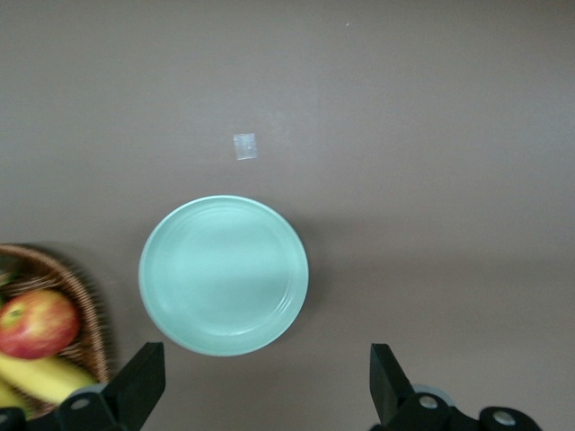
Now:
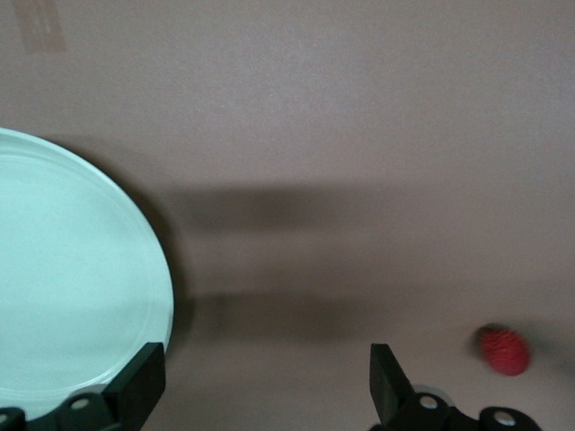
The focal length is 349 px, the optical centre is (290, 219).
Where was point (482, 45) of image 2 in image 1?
[454, 148]
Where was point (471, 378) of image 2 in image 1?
[459, 324]
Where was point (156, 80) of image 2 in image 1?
[297, 169]
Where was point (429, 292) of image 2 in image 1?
[433, 274]
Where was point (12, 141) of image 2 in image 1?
[235, 201]
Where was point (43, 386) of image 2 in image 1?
[231, 327]
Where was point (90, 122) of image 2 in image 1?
[264, 190]
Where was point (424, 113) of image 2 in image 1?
[427, 181]
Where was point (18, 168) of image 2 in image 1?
[230, 213]
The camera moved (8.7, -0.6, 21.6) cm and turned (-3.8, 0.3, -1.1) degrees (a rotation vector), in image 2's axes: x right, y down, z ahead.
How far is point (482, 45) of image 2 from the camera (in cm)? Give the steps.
Match in image 1: (454, 148)
Lens distortion: small
Corrected for the turn = (454, 148) rotated by (3.8, -0.3, 1.1) degrees = (456, 127)
Shift in y = 127 - 45 = 82 px
Pixels from centre = 127 - 219 = -92 px
Depth = (focal length * move down - pixels from centre * move ahead) / shift = (349 * (-0.6) - (-92) * 21.6) / 82 = (-209.4 - (-1987.2)) / 82 = 1777.8 / 82 = 21.7 cm
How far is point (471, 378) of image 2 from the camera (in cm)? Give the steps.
Match in image 1: (459, 324)
Lens distortion: small
Corrected for the turn = (459, 324) rotated by (3.8, -0.3, 1.1) degrees = (452, 302)
Shift in y = 302 - 378 = -76 px
Pixels from centre = 302 - 219 = 83 px
Depth = (focal length * move down - pixels from centre * move ahead) / shift = (349 * (-0.6) - 83 * 21.6) / (-76) = (-209.4 - 1792.8) / (-76) = -2002.2 / (-76) = 26.3 cm
